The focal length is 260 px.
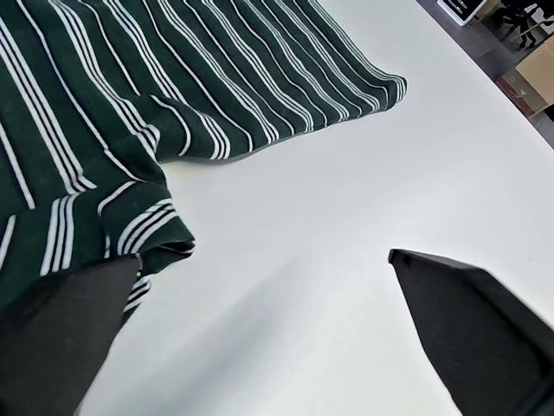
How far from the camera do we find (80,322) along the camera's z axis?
64mm

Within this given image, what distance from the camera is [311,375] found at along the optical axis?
0.132 metres

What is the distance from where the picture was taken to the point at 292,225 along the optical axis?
166mm

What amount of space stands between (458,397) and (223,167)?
14.9cm

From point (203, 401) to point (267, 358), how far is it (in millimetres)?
33

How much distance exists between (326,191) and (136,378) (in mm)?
152

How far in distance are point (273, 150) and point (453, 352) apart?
0.155 meters

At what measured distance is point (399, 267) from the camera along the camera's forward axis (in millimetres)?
95

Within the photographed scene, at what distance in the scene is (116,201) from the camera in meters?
0.109

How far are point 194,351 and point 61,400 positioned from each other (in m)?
0.061

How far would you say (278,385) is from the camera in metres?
0.125

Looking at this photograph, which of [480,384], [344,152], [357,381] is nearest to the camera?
[480,384]

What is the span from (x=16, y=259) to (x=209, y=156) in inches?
3.92

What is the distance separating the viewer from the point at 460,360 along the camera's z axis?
6.3 centimetres

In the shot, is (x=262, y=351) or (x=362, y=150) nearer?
(x=262, y=351)

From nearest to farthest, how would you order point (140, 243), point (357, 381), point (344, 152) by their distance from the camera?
point (140, 243) < point (357, 381) < point (344, 152)

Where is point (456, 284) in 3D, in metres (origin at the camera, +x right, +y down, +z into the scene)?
(0.046, 0.015, 0.066)

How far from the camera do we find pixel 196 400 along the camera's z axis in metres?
0.111

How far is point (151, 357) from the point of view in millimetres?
112

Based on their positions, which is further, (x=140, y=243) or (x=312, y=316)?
(x=312, y=316)

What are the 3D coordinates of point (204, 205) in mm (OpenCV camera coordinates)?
(-40, -11, 149)

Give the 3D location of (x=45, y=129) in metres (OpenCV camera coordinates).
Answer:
(-0.107, -0.045, 0.122)

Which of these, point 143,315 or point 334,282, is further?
point 334,282
